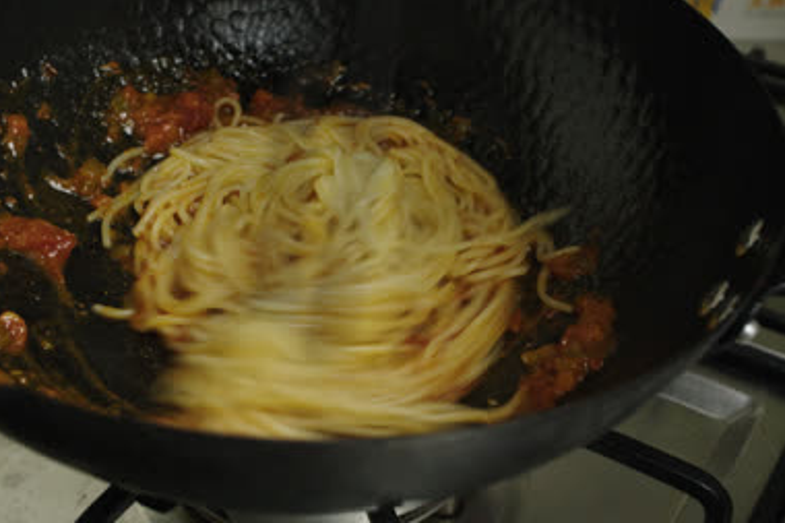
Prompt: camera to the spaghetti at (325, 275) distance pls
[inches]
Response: 16.9 in

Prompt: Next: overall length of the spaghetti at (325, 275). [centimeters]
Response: 15.0 cm

